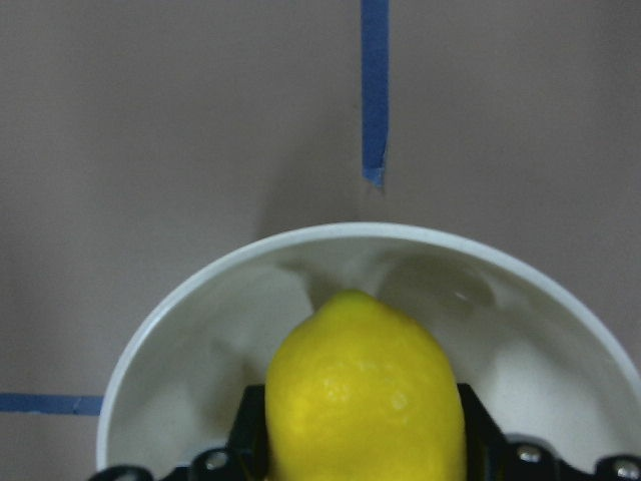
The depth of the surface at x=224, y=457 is 0.11 m.
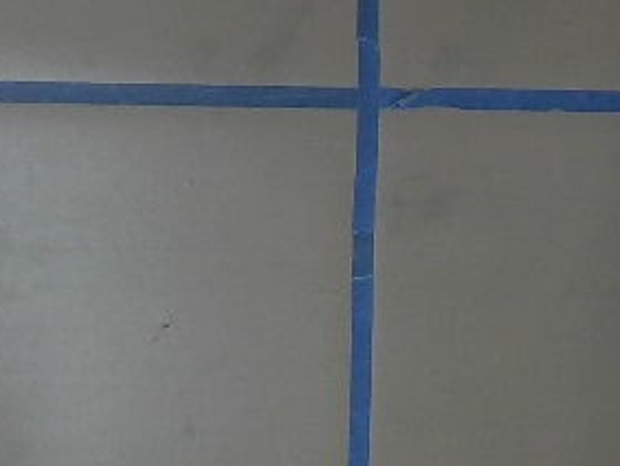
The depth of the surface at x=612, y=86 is 0.46 m.
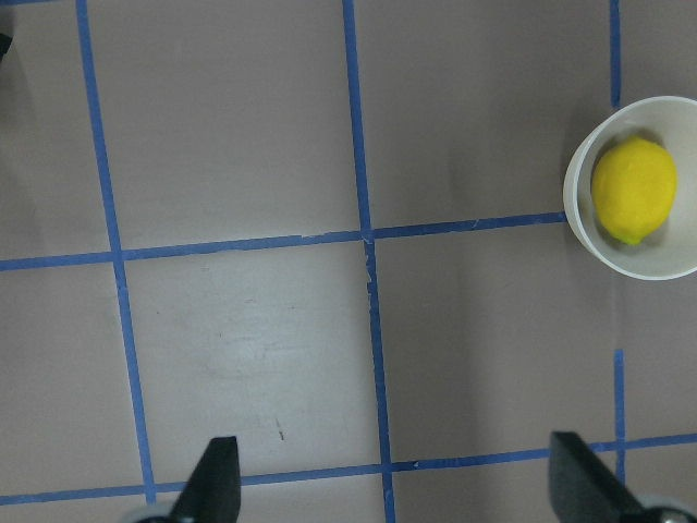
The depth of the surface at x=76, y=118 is 0.46 m.
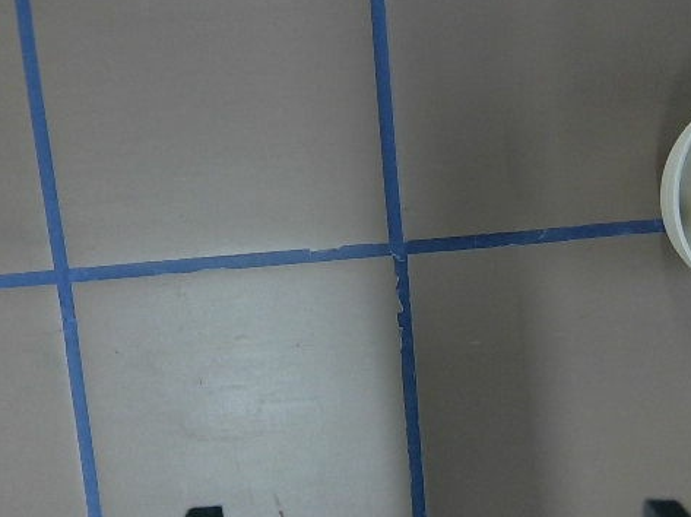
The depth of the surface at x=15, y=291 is 0.49 m.
